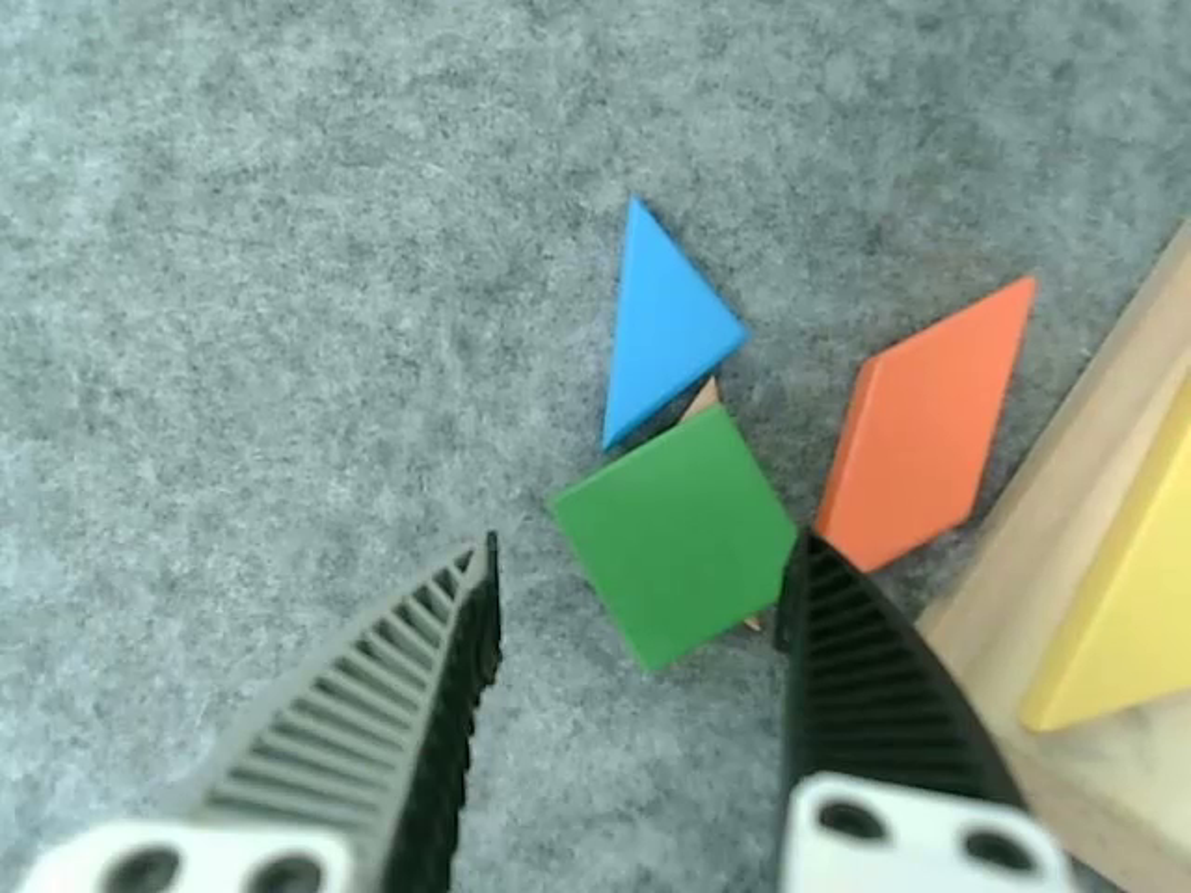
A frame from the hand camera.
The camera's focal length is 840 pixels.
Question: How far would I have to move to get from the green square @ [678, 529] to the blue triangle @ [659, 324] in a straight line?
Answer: approximately 3 cm

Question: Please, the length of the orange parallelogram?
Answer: approximately 4 cm

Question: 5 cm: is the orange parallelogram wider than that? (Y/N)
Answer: N

